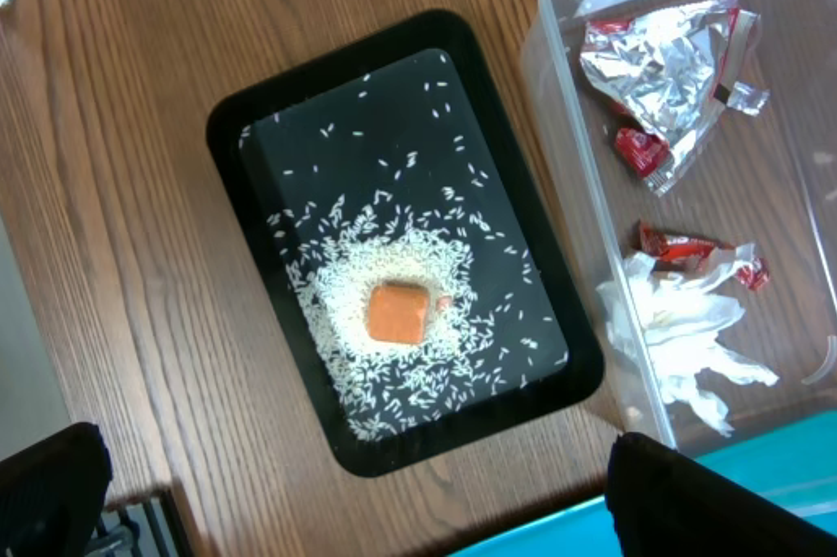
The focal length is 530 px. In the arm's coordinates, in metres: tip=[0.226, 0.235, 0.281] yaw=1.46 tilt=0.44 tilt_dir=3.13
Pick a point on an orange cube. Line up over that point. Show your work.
Orange cube: at (398, 304)
Where the gripper would land: (374, 309)
Error right in the image: about 0.017 m
Error up in the image: about 0.004 m
Image right, in the arm's axes = (cos(yaw), sin(yaw)) = (cos(1.46), sin(1.46)) = (0.111, 0.994)
Image up, in the arm's axes = (-sin(yaw), cos(yaw)) = (-0.994, 0.111)
Move = error right * image right + error up * image up = 0.017 * (0.111, 0.994) + 0.004 * (-0.994, 0.111) = (-0.002, 0.017) m
Goal = tip + move = (0.226, 0.235) + (-0.002, 0.017) = (0.224, 0.252) m
Distance to move = sqrt((-0.002)^2 + 0.017^2) = 0.017 m
Already lined up (within 0.02 m)? 0.017 < 0.02, so yes
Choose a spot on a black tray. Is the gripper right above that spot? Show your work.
Black tray: at (434, 30)
Where the gripper would land: (374, 309)
Error right in the image: about 0.040 m
Error up in the image: about 0.195 m
Image right, in the arm's axes = (cos(yaw), sin(yaw)) = (cos(1.46), sin(1.46)) = (0.111, 0.994)
Image up, in the arm's axes = (-sin(yaw), cos(yaw)) = (-0.994, 0.111)
Move = error right * image right + error up * image up = 0.040 * (0.111, 0.994) + 0.195 * (-0.994, 0.111) = (-0.189, 0.061) m
Goal = tip + move = (0.226, 0.235) + (-0.189, 0.061) = (0.037, 0.296) m
Distance to move = sqrt((-0.189)^2 + 0.061^2) = 0.199 m
Lined up (within 0.02 m)? 0.199 >= 0.02, so no
